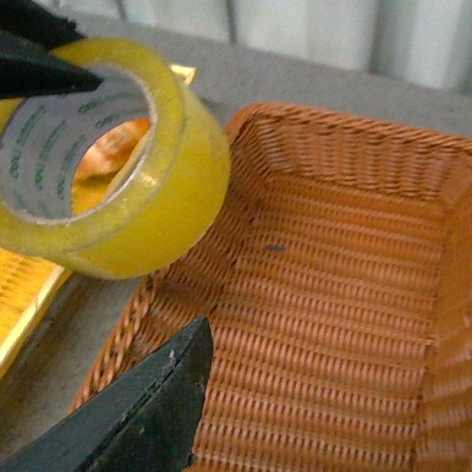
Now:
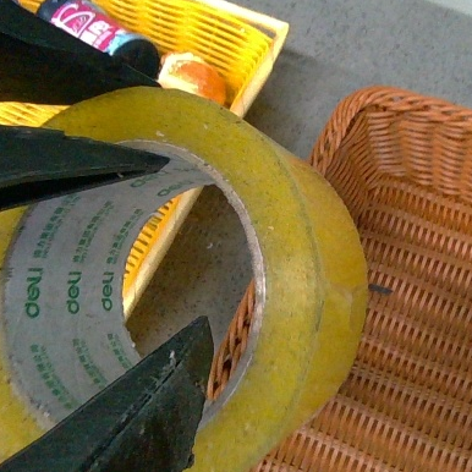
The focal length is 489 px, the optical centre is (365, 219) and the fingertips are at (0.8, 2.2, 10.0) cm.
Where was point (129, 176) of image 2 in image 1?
[79, 88]
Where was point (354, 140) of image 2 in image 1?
[246, 140]
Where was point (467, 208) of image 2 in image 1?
[342, 188]
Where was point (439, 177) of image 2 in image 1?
[318, 168]
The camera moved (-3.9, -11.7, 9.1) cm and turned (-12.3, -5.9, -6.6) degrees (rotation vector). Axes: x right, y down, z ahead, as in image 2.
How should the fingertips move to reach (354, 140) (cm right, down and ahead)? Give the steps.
Same point in image 1: (246, 140)
Lens distortion: small
With the camera's turn undone = (246, 140) rotated by (12.3, 5.9, 6.6) degrees = (309, 18)
Disparity in y = 18 - 140 = -122 px
Pixels from centre = 18 - 219 = -201 px
Depth = (focal length * move down - pixels from centre * move ahead) / disparity = (489 * (-11.7) - (-201) * 9.1) / (-122) = (-5721.3 - (-1829.1)) / (-122) = -3892.2 / (-122) = 31.9 cm
Right of the camera = (x - centre x) * depth / focal length = (354 - 365) * 31.9 / 489 = -0.7 cm
Down from the camera = (y - centre y) * depth / focal length = (140 - 219) * 31.9 / 489 = -5.2 cm
Offset = (right, down, depth) - fingertips = (-0.7, -5.2, 31.9) - (0.8, 2.2, 10.0) = (-1.5, -7.4, 21.9) cm
Between the fingers? no
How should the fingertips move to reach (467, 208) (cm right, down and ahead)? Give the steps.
Same point in image 1: (342, 188)
Lens distortion: small
With the camera's turn undone = (342, 188) rotated by (12.3, 5.9, 6.6) degrees = (403, 80)
Disparity in y = 80 - 208 = -128 px
Pixels from centre = 80 - 219 = -139 px
Depth = (focal length * move down - pixels from centre * move ahead) / disparity = (489 * (-11.7) - (-139) * 9.1) / (-128) = (-5721.3 - (-1264.9)) / (-128) = -4456.4 / (-128) = 34.8 cm
Right of the camera = (x - centre x) * depth / focal length = (467 - 365) * 34.8 / 489 = 7.3 cm
Down from the camera = (y - centre y) * depth / focal length = (208 - 219) * 34.8 / 489 = -0.8 cm
Offset = (right, down, depth) - fingertips = (7.3, -0.8, 34.8) - (0.8, 2.2, 10.0) = (6.5, -3.0, 24.8) cm
Between the fingers? no
